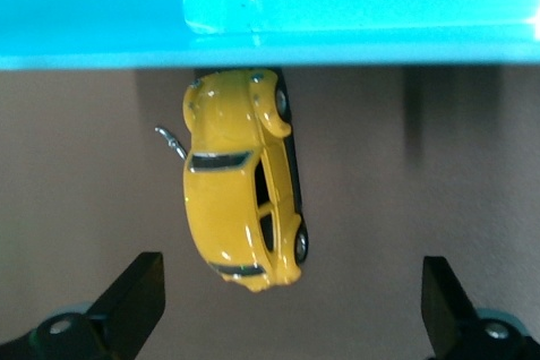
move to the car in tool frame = left: 0.9 inches; up: 0.9 inches; forward: 0.9 inches
